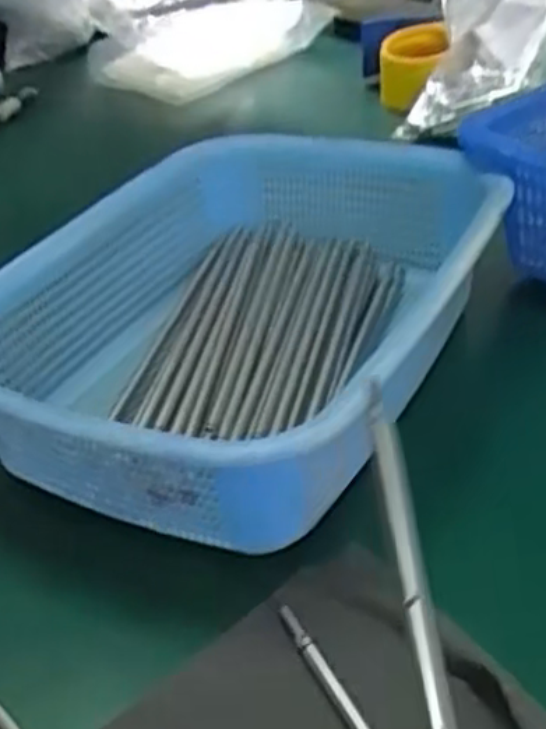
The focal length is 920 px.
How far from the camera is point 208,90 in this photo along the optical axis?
1011 mm

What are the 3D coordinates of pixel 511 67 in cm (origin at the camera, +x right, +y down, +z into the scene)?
(21.0, -26.0, 83.9)

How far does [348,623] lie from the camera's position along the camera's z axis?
413 millimetres

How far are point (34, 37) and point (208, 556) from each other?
2.613 feet

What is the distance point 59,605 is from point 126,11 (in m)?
0.82

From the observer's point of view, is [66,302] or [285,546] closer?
[285,546]

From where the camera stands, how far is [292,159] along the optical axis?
2.148 feet

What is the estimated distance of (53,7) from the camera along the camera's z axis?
1042 millimetres

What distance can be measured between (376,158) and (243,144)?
10.0cm

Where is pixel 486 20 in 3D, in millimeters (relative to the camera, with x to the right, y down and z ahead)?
(202, -325, 907)

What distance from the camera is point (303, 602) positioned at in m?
0.42

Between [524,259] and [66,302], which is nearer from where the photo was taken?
[66,302]

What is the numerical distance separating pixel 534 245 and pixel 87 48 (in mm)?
622

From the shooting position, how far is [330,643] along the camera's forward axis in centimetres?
40.9

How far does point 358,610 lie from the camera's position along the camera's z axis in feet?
1.36

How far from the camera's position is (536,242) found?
625mm

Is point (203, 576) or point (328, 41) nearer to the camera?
point (203, 576)

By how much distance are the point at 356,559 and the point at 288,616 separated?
48mm

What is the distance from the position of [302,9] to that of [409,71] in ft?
0.74

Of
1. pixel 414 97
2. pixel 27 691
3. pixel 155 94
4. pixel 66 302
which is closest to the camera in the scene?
pixel 27 691

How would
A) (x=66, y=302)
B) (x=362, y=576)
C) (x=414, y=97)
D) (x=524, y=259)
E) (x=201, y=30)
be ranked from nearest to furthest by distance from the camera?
(x=362, y=576) → (x=66, y=302) → (x=524, y=259) → (x=414, y=97) → (x=201, y=30)

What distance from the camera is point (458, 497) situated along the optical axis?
0.55m

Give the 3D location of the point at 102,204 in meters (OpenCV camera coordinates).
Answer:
(-0.111, -0.103, 0.602)
